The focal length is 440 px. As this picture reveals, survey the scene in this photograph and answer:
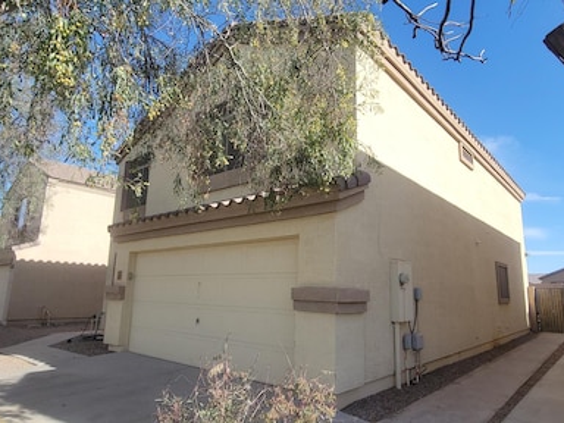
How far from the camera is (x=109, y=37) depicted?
4.86m

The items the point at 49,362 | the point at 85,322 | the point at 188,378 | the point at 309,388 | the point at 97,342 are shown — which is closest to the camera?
the point at 309,388

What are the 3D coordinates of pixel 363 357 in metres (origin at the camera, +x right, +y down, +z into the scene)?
(1.22, 2.18, 6.50)

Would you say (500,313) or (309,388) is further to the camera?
(500,313)

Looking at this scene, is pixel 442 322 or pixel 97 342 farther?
pixel 97 342

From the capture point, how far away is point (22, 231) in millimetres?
19419

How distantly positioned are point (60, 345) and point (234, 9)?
9711 mm

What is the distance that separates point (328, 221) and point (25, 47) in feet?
13.9

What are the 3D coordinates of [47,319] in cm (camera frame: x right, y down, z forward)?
(-934, 431, 1774)

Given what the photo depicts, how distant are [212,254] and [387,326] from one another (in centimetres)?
358

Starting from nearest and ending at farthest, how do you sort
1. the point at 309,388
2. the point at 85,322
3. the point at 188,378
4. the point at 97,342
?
the point at 309,388
the point at 188,378
the point at 97,342
the point at 85,322

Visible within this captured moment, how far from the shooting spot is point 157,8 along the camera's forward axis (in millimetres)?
5246

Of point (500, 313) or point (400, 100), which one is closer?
point (400, 100)

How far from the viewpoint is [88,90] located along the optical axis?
4510 mm

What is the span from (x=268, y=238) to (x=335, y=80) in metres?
2.85

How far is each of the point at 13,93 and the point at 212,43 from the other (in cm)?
241

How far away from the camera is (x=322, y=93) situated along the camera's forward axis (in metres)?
5.92

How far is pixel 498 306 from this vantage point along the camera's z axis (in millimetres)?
12377

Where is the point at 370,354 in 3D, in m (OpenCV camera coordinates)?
(1.37, 2.20, 6.67)

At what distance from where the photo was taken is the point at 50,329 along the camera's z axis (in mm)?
15839

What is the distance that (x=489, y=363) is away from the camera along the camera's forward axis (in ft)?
30.6

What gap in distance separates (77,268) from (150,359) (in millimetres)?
11828

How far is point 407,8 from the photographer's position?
5407 millimetres
